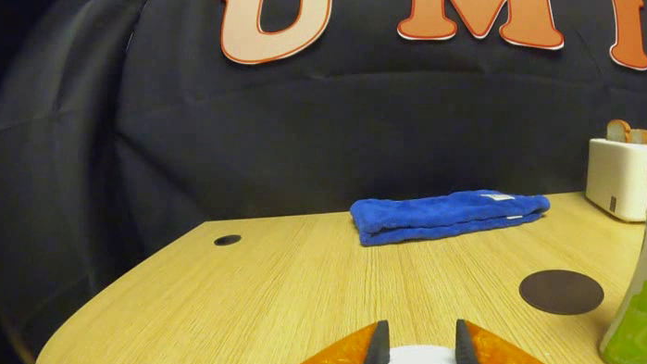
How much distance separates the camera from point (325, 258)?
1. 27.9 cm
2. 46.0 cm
2.
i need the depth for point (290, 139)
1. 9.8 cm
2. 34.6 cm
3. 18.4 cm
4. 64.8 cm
4.
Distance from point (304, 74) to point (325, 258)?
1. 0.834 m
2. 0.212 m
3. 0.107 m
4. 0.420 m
4.
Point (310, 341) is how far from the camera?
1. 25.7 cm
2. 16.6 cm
1.
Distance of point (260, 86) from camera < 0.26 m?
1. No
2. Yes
1.
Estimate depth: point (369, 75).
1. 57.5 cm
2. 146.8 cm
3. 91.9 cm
1.
